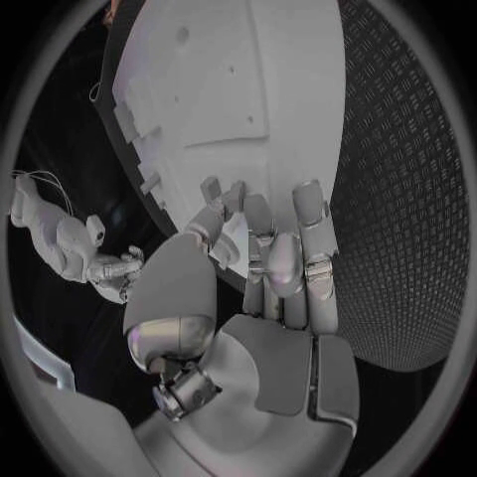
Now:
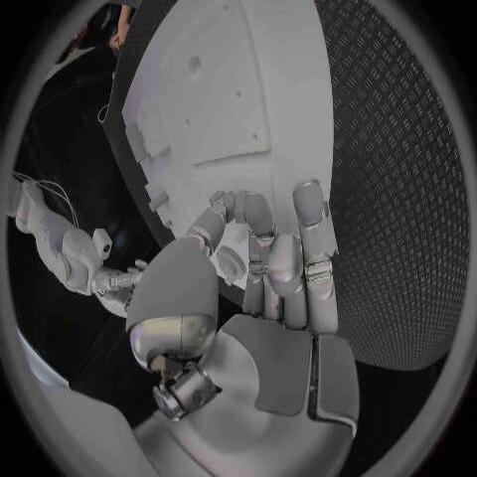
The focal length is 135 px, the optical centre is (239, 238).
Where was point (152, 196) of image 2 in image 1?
[145, 176]
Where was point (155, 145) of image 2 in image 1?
[145, 125]
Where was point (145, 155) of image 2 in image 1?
[136, 135]
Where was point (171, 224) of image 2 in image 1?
[165, 204]
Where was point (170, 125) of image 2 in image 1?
[160, 104]
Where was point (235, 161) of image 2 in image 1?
[228, 145]
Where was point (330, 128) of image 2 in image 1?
[339, 119]
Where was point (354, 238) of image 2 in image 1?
[353, 242]
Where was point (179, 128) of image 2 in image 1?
[169, 107]
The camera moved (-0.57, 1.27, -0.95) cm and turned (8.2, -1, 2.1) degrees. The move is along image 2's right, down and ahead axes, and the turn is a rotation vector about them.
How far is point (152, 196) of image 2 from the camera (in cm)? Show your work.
Match in image 1: (145, 176)
Lens distortion: too large to triangulate
Depth by eye ≈ 27.5 cm
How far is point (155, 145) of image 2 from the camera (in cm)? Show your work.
Match in image 1: (145, 125)
Lens distortion: too large to triangulate
Depth by eye ≈ 15.8 cm
